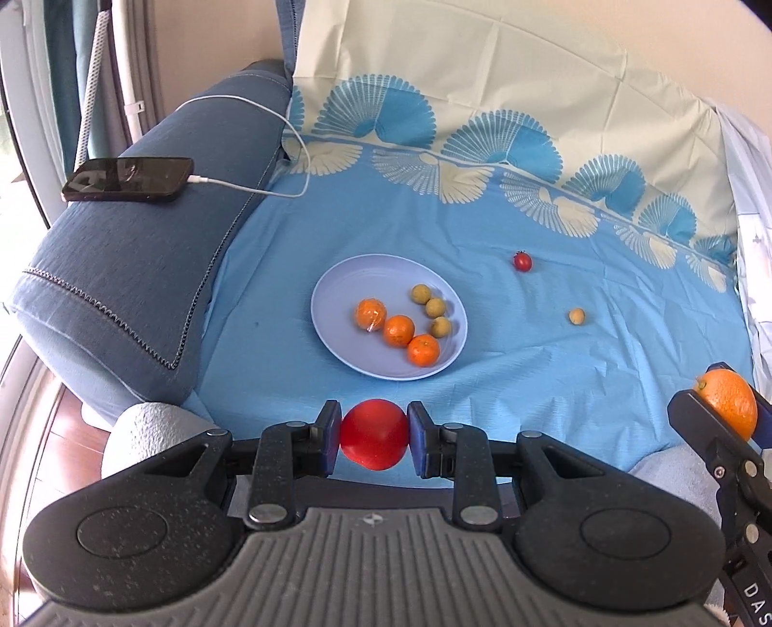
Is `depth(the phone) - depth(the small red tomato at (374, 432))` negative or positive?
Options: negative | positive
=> positive
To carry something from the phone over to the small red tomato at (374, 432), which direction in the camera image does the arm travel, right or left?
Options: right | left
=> right
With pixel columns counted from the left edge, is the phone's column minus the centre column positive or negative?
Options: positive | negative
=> negative
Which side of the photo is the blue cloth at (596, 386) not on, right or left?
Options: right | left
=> left
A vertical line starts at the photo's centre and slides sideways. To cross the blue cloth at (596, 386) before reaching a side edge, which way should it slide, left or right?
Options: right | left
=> right
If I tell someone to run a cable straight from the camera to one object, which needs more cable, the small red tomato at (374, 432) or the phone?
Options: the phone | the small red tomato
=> the phone
